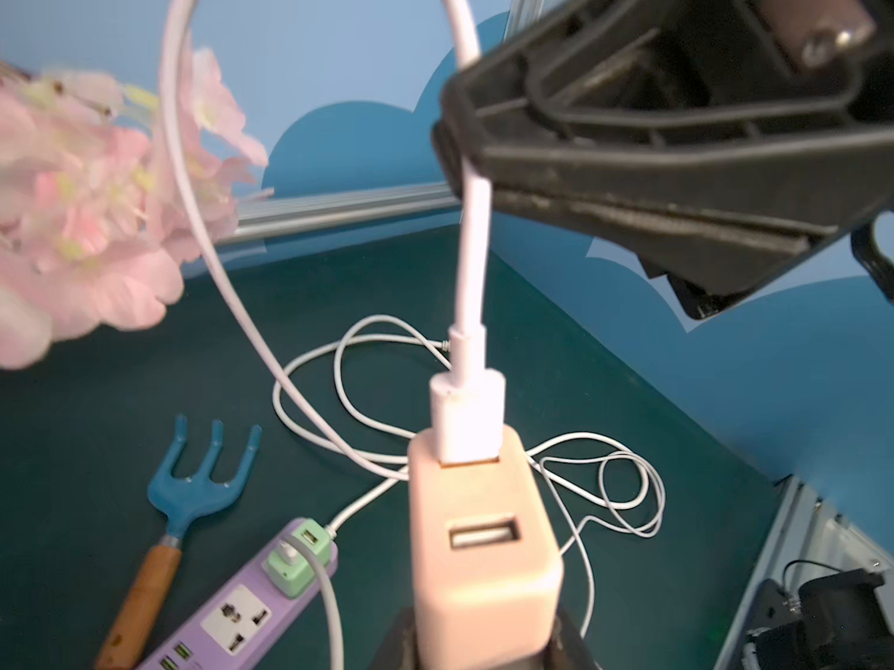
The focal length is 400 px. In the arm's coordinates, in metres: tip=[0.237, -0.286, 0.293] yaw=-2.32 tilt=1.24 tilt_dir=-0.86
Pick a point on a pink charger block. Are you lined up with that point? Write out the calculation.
Pink charger block: pixel (481, 555)
Going straight down, the gripper lands at: (480, 612)
Offset right in the image: about -0.008 m
Offset up in the image: about 0.000 m
Image right, in the arm's axes = (cos(yaw), sin(yaw)) = (cos(-2.32), sin(-2.32)) = (-0.681, -0.732)
Image up, in the arm's axes = (-sin(yaw), cos(yaw)) = (0.732, -0.681)
Move = offset right * image right + offset up * image up = -0.008 * (-0.681, -0.732) + 0.000 * (0.732, -0.681) = (0.005, 0.006) m
New position = tip + move = (0.237, -0.286) + (0.005, 0.006) = (0.242, -0.280) m
Length of the move = sqrt(0.005^2 + 0.006^2) = 0.008 m
Lined up (within 0.02 m)? 0.008 < 0.02, so yes
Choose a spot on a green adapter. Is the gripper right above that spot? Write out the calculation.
Green adapter: pixel (289, 576)
Going straight down, the gripper lands at: (480, 612)
Offset right in the image: about -0.074 m
Offset up in the image: about 0.074 m
Image right, in the arm's axes = (cos(yaw), sin(yaw)) = (cos(-2.32), sin(-2.32)) = (-0.681, -0.732)
Image up, in the arm's axes = (-sin(yaw), cos(yaw)) = (0.732, -0.681)
Move = offset right * image right + offset up * image up = -0.074 * (-0.681, -0.732) + 0.074 * (0.732, -0.681) = (0.105, 0.004) m
New position = tip + move = (0.237, -0.286) + (0.105, 0.004) = (0.342, -0.282) m
Length of the move = sqrt(0.105^2 + 0.004^2) = 0.105 m
Lined up (within 0.02 m)? 0.105 >= 0.02, so no
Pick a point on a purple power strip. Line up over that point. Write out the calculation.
Purple power strip: pixel (214, 621)
Going straight down, the gripper lands at: (480, 612)
Offset right in the image: about -0.118 m
Offset up in the image: about 0.051 m (measured parallel to the ground, though from here the point appears below the landing spot)
Image right, in the arm's axes = (cos(yaw), sin(yaw)) = (cos(-2.32), sin(-2.32)) = (-0.681, -0.732)
Image up, in the arm's axes = (-sin(yaw), cos(yaw)) = (0.732, -0.681)
Move = offset right * image right + offset up * image up = -0.118 * (-0.681, -0.732) + 0.051 * (0.732, -0.681) = (0.118, 0.052) m
New position = tip + move = (0.237, -0.286) + (0.118, 0.052) = (0.355, -0.234) m
Length of the move = sqrt(0.118^2 + 0.052^2) = 0.129 m
Lined up already (within 0.02 m)? 0.129 >= 0.02, so no
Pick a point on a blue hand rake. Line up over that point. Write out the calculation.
Blue hand rake: pixel (188, 491)
Going straight down, the gripper lands at: (480, 612)
Offset right in the image: about -0.178 m
Offset up in the image: about 0.144 m
Image right, in the arm's axes = (cos(yaw), sin(yaw)) = (cos(-2.32), sin(-2.32)) = (-0.681, -0.732)
Image up, in the arm's axes = (-sin(yaw), cos(yaw)) = (0.732, -0.681)
Move = offset right * image right + offset up * image up = -0.178 * (-0.681, -0.732) + 0.144 * (0.732, -0.681) = (0.227, 0.032) m
New position = tip + move = (0.237, -0.286) + (0.227, 0.032) = (0.464, -0.254) m
Length of the move = sqrt(0.227^2 + 0.032^2) = 0.229 m
Lined up already (within 0.02 m)? 0.229 >= 0.02, so no
